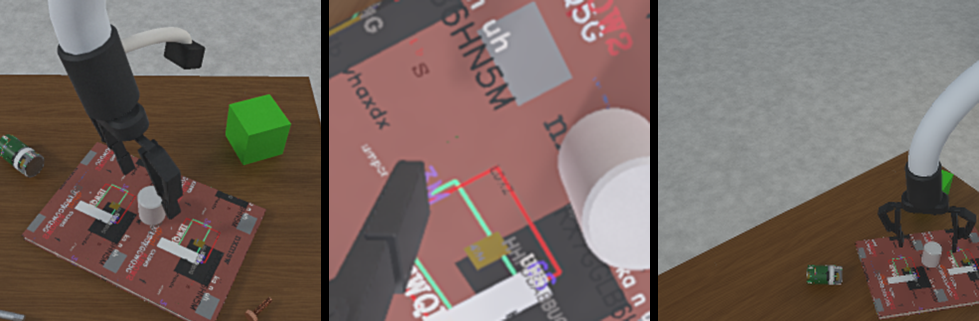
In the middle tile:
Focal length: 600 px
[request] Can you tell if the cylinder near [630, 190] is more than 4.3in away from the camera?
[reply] yep
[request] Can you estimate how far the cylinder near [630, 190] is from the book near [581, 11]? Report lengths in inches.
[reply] roughly 2.1in
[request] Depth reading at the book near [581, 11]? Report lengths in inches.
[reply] roughly 6.5in
